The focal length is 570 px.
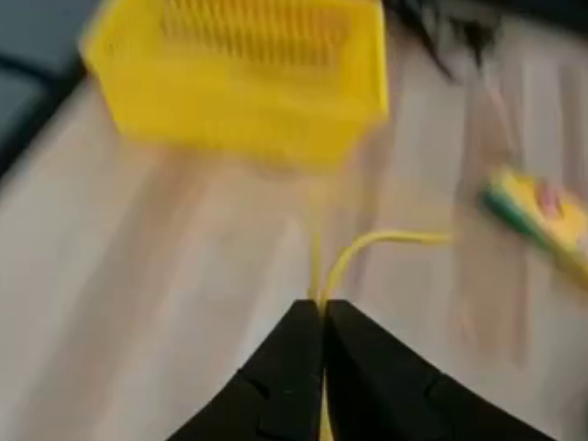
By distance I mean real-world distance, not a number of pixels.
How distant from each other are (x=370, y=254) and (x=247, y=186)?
77 millimetres

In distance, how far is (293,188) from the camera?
323 mm

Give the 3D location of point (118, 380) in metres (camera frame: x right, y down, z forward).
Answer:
(-0.075, 0.068, 0.237)

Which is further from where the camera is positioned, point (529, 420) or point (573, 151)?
point (573, 151)

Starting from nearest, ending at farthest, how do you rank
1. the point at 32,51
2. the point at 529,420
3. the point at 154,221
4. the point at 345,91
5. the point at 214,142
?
the point at 529,420 → the point at 154,221 → the point at 214,142 → the point at 345,91 → the point at 32,51

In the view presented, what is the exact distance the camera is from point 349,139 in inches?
12.02

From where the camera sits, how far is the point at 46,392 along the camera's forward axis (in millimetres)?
228

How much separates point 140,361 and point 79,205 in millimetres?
93

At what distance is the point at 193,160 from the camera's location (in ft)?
1.058

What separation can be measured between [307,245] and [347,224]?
29 millimetres

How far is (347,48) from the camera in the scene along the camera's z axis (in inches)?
14.54

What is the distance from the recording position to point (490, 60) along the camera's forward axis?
44.1 centimetres

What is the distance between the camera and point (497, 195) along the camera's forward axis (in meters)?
0.326

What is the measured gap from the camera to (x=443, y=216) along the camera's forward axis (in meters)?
0.329

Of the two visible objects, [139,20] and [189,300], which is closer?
[189,300]

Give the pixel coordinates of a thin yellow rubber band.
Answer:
[380, 237]

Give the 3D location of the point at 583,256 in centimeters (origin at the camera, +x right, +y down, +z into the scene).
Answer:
(15.6, 1.9, 30.7)

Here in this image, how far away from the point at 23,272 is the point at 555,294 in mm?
271
